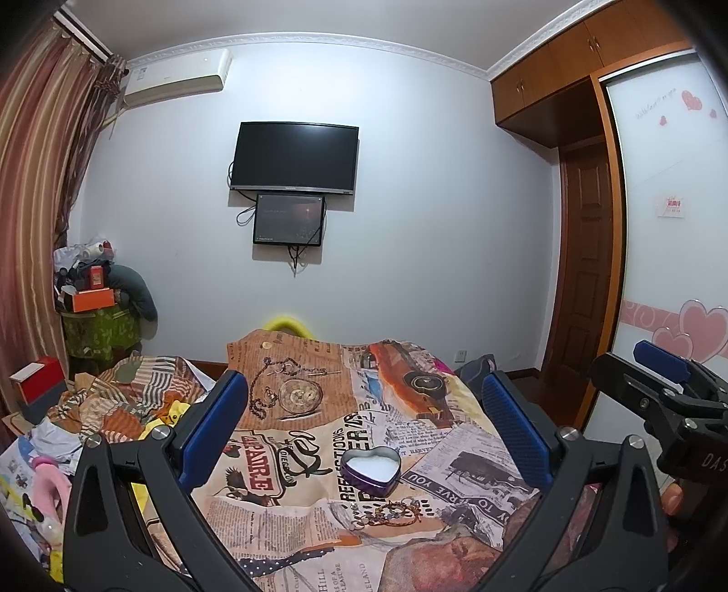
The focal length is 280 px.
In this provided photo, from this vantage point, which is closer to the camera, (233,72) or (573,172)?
(233,72)

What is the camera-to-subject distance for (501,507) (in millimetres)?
285

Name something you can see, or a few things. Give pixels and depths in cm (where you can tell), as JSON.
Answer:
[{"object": "TV", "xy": [293, 157], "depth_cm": 143.6}, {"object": "newspaper-print cloth", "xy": [291, 496], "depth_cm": 33.6}, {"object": "purple heart-shaped tin", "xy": [371, 469], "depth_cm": 38.9}, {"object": "red box", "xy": [38, 385]}]

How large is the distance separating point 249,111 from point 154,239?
3.328 ft

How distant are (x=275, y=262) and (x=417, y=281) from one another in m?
0.885

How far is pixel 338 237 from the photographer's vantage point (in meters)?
1.631

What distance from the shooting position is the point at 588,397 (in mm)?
941

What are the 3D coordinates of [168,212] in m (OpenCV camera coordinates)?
(-1.240, -0.510, 1.390)

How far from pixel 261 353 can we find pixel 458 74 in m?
2.306

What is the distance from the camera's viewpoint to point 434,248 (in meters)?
1.761

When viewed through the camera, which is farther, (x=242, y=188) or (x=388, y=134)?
(x=388, y=134)

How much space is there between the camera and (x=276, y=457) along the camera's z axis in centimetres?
41.7

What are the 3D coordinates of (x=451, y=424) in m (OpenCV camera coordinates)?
(0.194, 0.294, 0.560)

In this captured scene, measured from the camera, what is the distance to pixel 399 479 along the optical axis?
392 millimetres

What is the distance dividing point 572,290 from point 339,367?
1946 mm

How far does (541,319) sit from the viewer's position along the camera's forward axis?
81.01 inches

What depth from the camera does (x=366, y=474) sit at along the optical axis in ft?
1.231

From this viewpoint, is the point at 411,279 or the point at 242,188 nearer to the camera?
the point at 242,188
